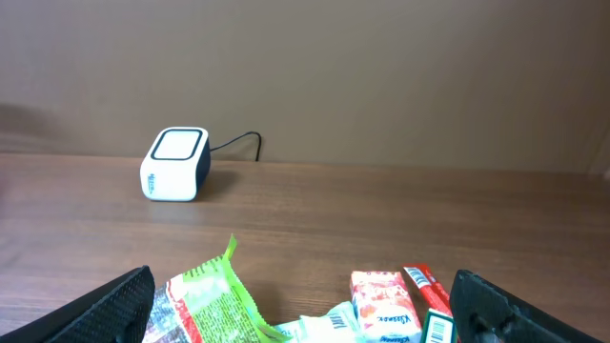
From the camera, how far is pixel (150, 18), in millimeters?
Approximately 542 millimeters.

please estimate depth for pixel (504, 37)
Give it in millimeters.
Approximately 515 millimeters.

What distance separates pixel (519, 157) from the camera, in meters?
Approximately 0.603 meters.

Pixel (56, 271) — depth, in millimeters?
Approximately 354 millimeters.

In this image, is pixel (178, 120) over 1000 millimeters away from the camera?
No.

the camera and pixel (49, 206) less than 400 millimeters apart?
No.

